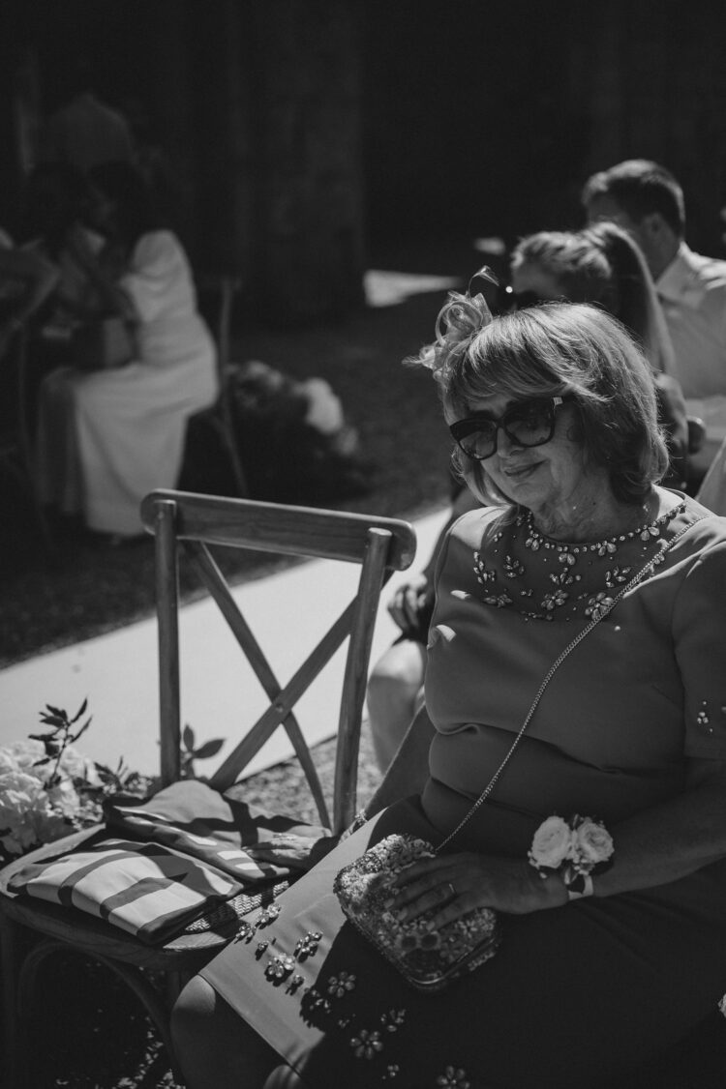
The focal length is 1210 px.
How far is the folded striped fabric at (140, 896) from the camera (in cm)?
205.7
